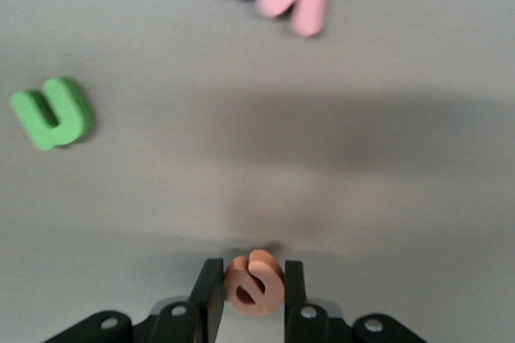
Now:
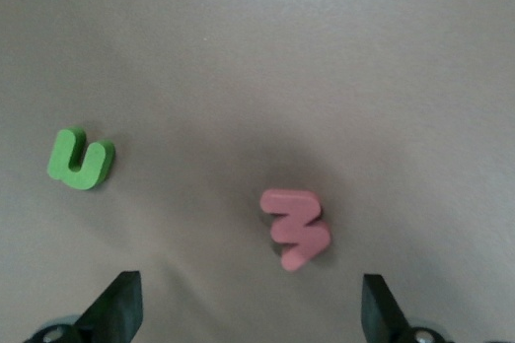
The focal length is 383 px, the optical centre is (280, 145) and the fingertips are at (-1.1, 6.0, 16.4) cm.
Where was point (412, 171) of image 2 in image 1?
out of view
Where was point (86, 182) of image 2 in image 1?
[76, 126]
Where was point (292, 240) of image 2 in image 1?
out of view
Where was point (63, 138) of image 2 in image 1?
[20, 104]
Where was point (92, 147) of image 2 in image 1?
[50, 89]
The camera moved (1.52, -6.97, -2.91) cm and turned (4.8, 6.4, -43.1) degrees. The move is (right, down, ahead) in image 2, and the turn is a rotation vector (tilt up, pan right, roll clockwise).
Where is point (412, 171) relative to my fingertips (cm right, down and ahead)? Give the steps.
Match in image 1: out of view, so can't triangulate
Depth by eye ≈ 16.3 cm
Right of the camera = (x - centre x) × depth / focal length = (412 - 280) × 16.3 / 383 = 5.6 cm
Down from the camera = (y - centre y) × depth / focal length = (171 - 145) × 16.3 / 383 = 1.1 cm
From the fingertips = (right, down, depth) - fingertips = (5.6, 1.1, 16.3) - (-1.1, 6.0, 16.4) = (6.7, -4.9, -0.1) cm
Would closing now pinch that exact spot? no
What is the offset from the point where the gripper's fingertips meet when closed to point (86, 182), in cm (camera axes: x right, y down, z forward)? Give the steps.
Match in image 1: (76, 126)
Lens distortion: small
Without the rotation = (76, 126) rotated by (-4.8, -6.4, 43.1) degrees = (87, -1)
Shift in y = -1 - 182 = -183 px
Pixels from centre = -1 - 145 = -146 px
Depth = (focal length × move down - pixels from centre × move ahead) / shift = (383 × (-6.97) - (-146) × (-2.91)) / (-183) = (-2669.51 - 424.86) / (-183) = -3094.37 / (-183) = 16.9 cm
Right of the camera = (x - centre x) × depth / focal length = (86 - 280) × 16.9 / 383 = -8.6 cm
Down from the camera = (y - centre y) × depth / focal length = (182 - 145) × 16.9 / 383 = 1.6 cm
From the fingertips = (right, down, depth) - fingertips = (-8.6, 1.6, 16.9) - (-1.1, 6.0, 16.4) = (-7.5, -4.4, 0.5) cm
Would closing now pinch that exact spot? no
